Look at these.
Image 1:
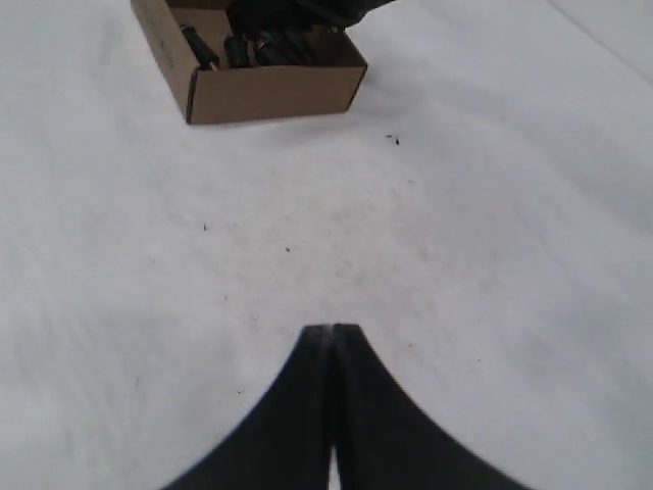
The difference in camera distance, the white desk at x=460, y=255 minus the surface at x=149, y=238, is 8.0 centimeters.
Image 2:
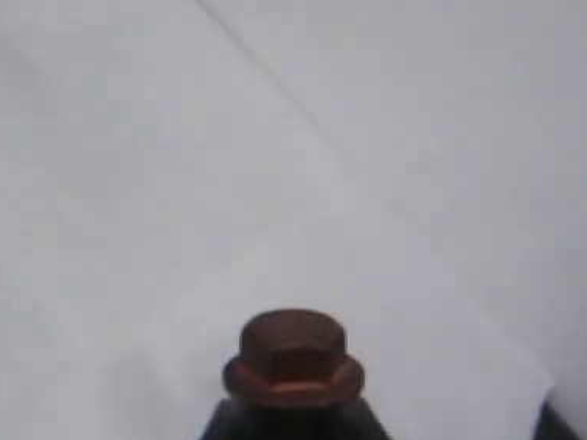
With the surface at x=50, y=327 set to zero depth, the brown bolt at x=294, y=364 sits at -33.4 centimeters.
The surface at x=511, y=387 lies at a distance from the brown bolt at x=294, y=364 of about 60.8 centimeters.
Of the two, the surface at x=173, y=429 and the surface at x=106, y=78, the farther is the surface at x=106, y=78.
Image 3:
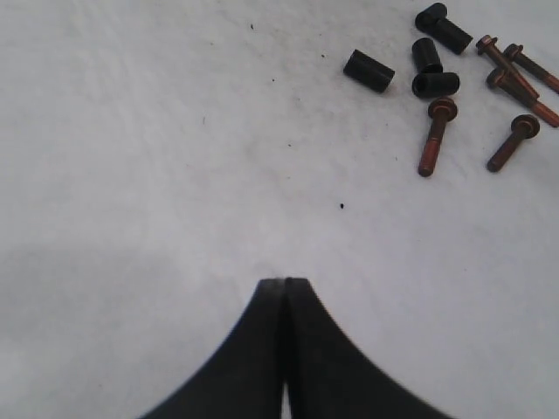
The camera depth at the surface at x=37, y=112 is 20.8 centimeters.
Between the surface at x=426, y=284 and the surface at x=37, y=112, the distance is 21.2 centimeters.
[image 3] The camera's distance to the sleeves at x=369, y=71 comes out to 30.4 centimeters.
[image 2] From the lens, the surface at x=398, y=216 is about 67.2 centimeters away.
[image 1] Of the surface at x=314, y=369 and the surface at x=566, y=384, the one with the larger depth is the surface at x=566, y=384.
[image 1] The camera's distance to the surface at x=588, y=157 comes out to 55.2 centimeters.
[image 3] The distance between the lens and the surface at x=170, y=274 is 18.3 centimeters.
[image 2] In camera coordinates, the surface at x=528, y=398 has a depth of 67.4 centimeters.
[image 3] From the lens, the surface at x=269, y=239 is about 20.9 centimeters away.
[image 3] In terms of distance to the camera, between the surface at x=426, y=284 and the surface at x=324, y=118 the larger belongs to the surface at x=324, y=118.
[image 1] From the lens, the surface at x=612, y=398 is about 34.7 centimeters away.
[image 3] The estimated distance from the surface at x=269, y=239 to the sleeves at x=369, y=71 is 15.9 centimeters.
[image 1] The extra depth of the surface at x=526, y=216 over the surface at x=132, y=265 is 15.6 centimeters.
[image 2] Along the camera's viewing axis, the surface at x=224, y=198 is 61.1 centimeters out.
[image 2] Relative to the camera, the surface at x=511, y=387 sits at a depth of 66.9 centimeters.
